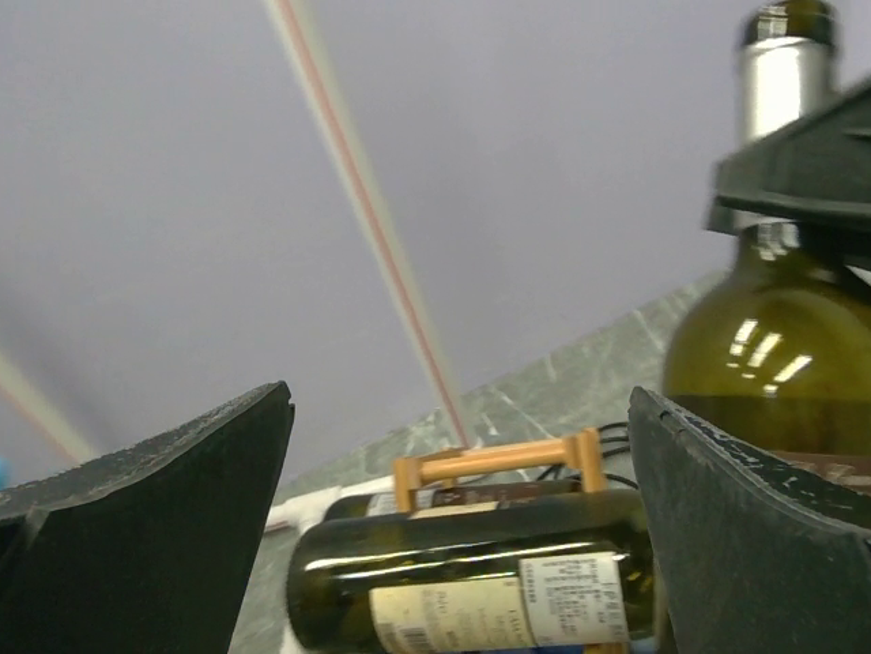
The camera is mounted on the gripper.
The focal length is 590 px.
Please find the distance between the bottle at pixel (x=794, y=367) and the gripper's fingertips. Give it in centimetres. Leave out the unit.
8.9

